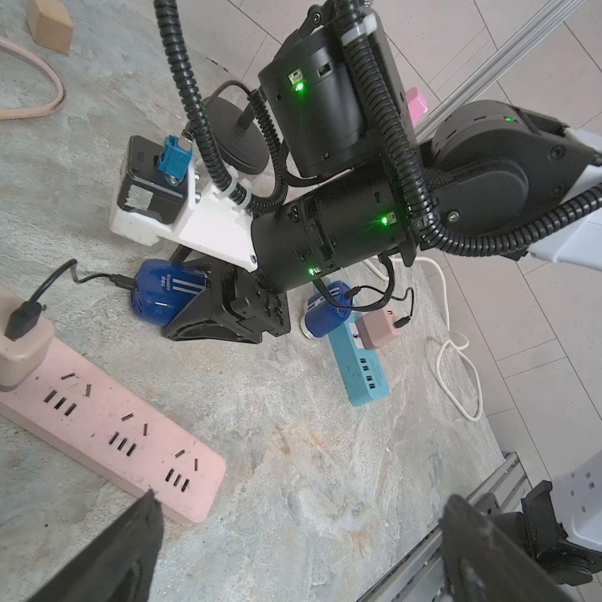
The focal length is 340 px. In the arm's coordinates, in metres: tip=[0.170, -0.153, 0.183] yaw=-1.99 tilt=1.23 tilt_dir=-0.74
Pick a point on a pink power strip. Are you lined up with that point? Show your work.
Pink power strip: pixel (70, 404)
Going straight down, the gripper lands at: (106, 548)
Offset right in the image ≈ -0.048 m
Offset up in the image ≈ 0.068 m
Image right, in the arm's axes = (cos(yaw), sin(yaw)) = (cos(-1.99), sin(-1.99)) = (-0.407, -0.913)
Image up, in the arm's axes = (-sin(yaw), cos(yaw)) = (0.913, -0.407)
Move = offset right * image right + offset up * image up = -0.048 * (-0.407, -0.913) + 0.068 * (0.913, -0.407) = (0.082, 0.016) m
New position = tip + move = (0.170, -0.153) + (0.082, 0.016) = (0.252, -0.137) m
Distance to move = sqrt(0.082^2 + 0.016^2) = 0.084 m
Lined up (within 0.02 m)? 0.084 >= 0.02, so no
